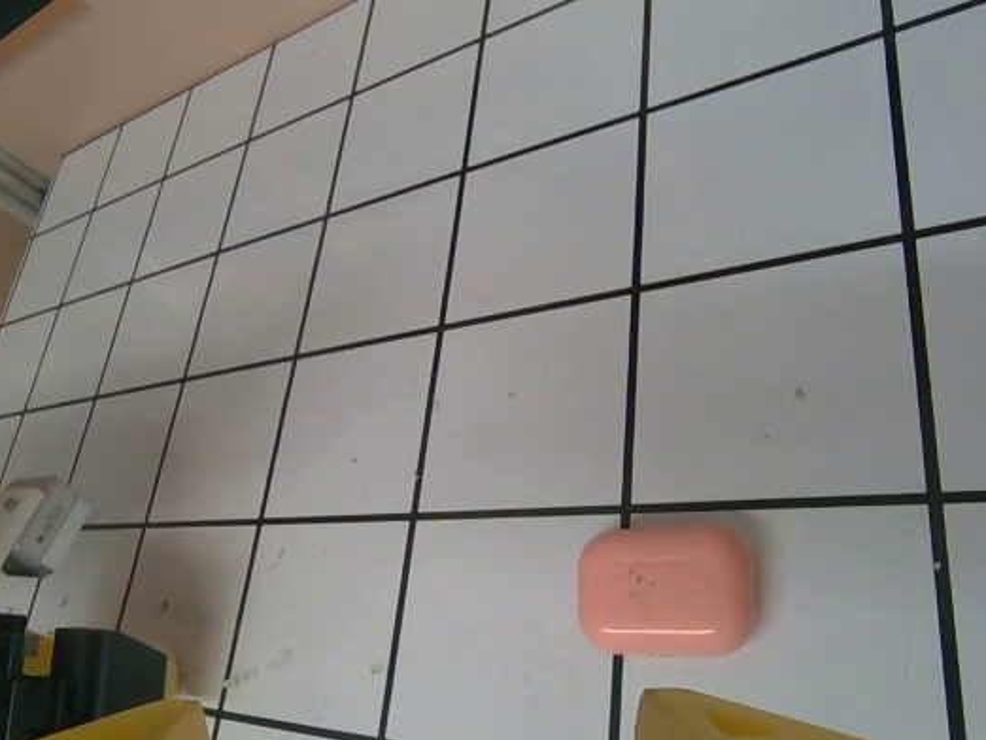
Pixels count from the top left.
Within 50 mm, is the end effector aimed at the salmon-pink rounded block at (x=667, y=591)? no
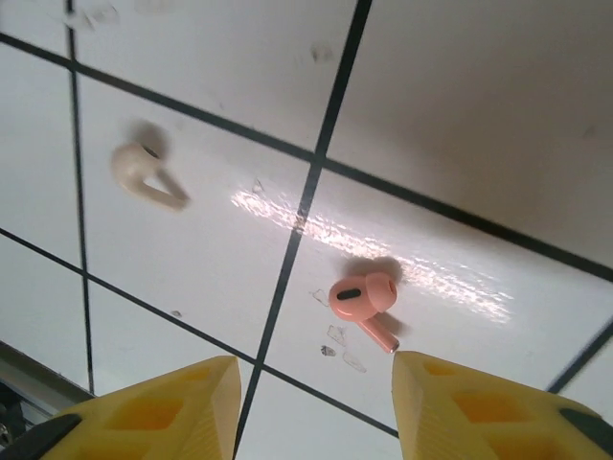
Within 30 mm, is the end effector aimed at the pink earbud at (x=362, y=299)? yes
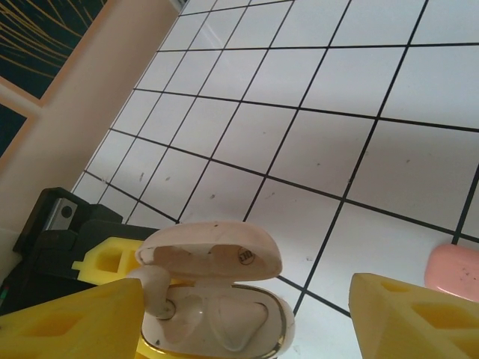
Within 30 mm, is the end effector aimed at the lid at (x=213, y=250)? yes
